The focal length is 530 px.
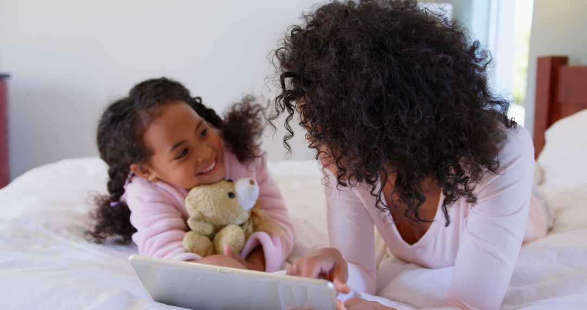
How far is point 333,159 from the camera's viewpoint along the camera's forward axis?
2.44 ft

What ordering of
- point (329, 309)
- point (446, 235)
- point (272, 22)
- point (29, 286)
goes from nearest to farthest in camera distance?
point (329, 309) → point (29, 286) → point (446, 235) → point (272, 22)

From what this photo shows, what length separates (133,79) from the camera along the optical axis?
280 centimetres

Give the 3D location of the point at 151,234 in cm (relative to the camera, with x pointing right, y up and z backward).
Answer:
(-29, -16, -109)

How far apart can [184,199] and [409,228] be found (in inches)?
19.1

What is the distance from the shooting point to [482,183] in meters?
0.79

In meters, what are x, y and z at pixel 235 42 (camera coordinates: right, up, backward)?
(-0.29, 0.57, -2.67)

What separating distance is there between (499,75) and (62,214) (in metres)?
1.60

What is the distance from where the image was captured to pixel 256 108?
1395mm

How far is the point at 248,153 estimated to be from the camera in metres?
1.25

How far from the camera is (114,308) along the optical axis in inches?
29.9

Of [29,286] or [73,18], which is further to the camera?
[73,18]

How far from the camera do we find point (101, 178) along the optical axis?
1700 mm

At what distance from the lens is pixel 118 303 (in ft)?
2.54

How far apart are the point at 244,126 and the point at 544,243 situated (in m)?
0.70

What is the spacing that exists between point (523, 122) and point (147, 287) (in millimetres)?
1889

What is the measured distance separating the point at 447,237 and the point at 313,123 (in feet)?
1.40

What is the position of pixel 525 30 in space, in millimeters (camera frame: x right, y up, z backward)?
(893, 479, -2039)

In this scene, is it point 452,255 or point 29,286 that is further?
point 452,255

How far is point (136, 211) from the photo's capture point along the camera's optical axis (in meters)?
1.14

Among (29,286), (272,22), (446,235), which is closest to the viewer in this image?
(29,286)

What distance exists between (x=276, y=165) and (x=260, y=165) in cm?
62

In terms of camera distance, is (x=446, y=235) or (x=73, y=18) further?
(x=73, y=18)
